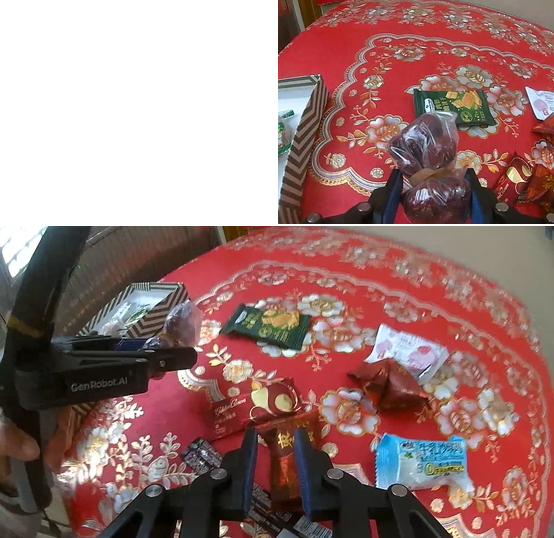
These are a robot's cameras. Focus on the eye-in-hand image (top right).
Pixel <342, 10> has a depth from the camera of 0.42 m.
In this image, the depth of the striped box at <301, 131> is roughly 0.14 m.
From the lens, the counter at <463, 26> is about 0.36 m away.
